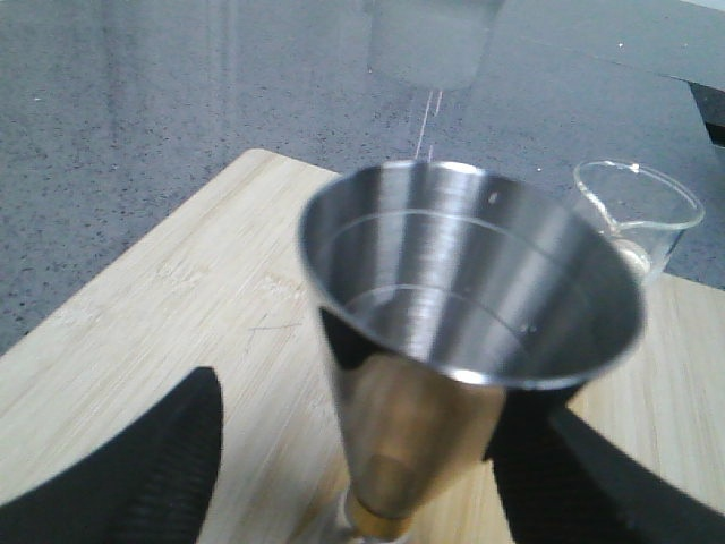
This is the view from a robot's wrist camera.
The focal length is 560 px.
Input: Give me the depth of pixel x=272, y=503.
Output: 16.5 centimeters
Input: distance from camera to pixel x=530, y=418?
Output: 8.5 centimeters
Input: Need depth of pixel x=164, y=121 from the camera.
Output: 37.2 centimeters
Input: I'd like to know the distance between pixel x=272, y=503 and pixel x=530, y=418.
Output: 10.7 centimeters
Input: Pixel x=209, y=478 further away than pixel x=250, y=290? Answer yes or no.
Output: no
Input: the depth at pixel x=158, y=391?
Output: 18.8 centimeters
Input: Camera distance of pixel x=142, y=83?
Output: 41.3 centimeters
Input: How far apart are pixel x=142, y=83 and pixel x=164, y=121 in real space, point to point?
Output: 6.4 centimeters
